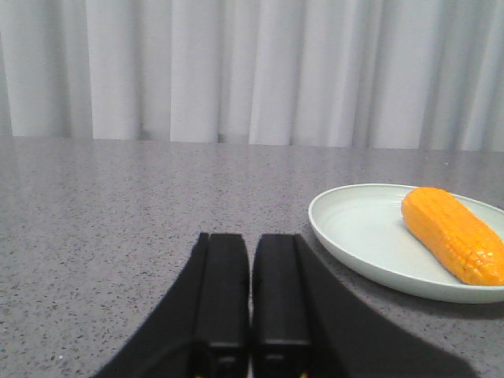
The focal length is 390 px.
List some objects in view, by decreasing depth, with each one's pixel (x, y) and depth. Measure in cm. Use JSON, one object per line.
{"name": "white curtain", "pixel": [376, 73], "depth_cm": 69.8}
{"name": "white plate", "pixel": [362, 226], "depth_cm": 38.5}
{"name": "orange toy vegetable", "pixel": [465, 245], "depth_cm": 29.7}

